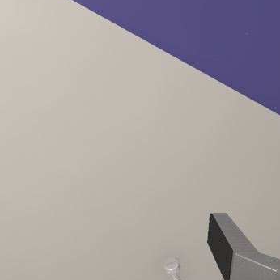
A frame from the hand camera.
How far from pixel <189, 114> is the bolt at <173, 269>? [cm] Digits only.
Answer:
14.6
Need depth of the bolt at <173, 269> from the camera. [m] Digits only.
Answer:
0.255
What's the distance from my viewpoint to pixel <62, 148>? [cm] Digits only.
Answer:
22.7
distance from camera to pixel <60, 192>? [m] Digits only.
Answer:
0.239
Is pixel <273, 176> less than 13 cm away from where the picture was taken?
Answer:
no
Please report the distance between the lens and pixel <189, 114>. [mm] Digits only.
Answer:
228
